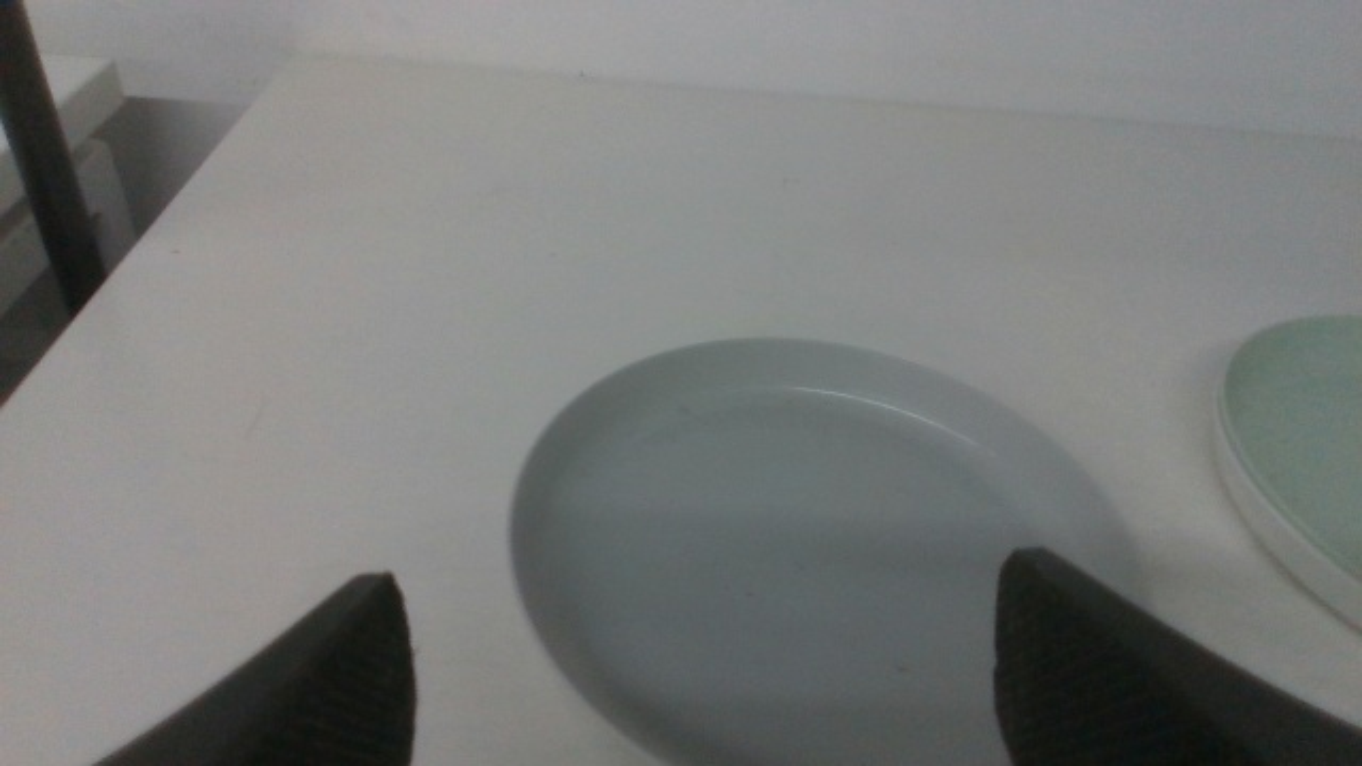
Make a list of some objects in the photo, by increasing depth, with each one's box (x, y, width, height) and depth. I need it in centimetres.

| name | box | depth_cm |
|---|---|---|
| gray plate | [513, 340, 623, 426] | 29.2 |
| black pole | [0, 0, 104, 315] | 36.0 |
| green plate | [1217, 315, 145, 311] | 37.6 |

